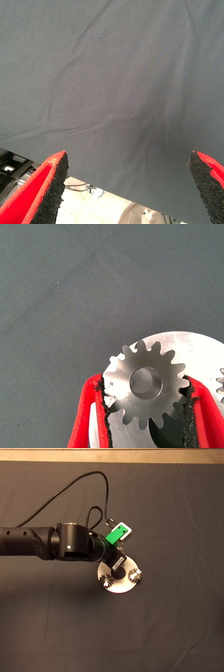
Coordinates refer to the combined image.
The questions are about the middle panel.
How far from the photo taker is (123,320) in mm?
148

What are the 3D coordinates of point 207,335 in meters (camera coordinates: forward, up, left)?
(0.144, 0.001, -0.079)

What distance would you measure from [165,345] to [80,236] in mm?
120

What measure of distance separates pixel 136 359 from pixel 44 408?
0.091 metres

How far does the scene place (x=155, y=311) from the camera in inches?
5.87

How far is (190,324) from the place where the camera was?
14.6 cm

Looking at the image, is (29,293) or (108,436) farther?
(29,293)

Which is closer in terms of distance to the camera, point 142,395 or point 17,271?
point 142,395

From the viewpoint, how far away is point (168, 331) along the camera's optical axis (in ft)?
0.479

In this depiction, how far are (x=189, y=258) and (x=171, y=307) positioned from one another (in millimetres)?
49

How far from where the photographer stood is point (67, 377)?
0.465 ft

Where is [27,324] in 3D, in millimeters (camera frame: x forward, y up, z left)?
(150, 9, 67)

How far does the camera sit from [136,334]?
146mm

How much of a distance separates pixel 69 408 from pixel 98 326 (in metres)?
0.066

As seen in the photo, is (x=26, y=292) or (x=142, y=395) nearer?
(x=142, y=395)

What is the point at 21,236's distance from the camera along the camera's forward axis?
0.164 m

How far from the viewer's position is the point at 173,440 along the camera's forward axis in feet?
0.427
